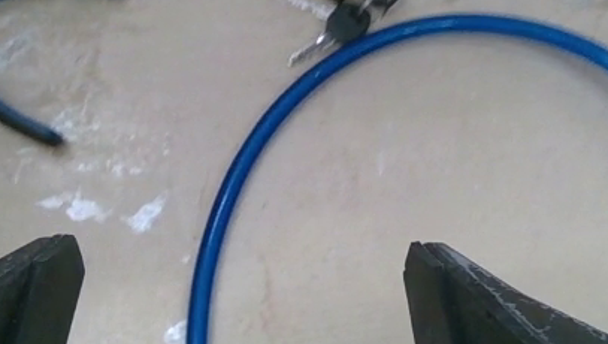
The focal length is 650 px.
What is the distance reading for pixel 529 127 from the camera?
1.316ft

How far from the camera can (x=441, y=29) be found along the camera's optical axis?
407 mm

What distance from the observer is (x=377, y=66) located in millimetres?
404

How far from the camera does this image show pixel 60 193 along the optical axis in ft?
1.21

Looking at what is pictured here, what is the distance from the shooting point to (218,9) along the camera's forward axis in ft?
1.33

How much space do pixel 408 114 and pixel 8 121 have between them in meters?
0.24

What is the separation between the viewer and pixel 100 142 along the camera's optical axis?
37.7 cm

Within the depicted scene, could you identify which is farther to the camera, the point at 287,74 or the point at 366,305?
the point at 287,74

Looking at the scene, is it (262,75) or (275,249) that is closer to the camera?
(275,249)

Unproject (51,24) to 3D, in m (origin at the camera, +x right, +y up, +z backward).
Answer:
(-0.159, 0.093, -0.394)

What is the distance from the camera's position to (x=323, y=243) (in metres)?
0.37

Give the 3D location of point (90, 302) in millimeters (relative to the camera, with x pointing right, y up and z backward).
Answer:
(-119, -72, -354)

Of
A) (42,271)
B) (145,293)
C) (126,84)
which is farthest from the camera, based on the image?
(126,84)

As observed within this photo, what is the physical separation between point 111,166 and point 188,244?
6.6cm

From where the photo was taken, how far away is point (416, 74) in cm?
40.4

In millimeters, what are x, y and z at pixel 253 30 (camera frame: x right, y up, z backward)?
(-33, 89, -404)

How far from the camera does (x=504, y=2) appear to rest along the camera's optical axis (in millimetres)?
422

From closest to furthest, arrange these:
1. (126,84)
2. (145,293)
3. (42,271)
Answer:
(42,271)
(145,293)
(126,84)

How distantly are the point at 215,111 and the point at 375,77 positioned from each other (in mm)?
101

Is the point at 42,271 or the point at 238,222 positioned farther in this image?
the point at 238,222

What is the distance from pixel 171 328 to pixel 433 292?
25.6cm

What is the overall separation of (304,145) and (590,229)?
0.18 metres

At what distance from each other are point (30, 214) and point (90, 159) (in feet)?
0.15
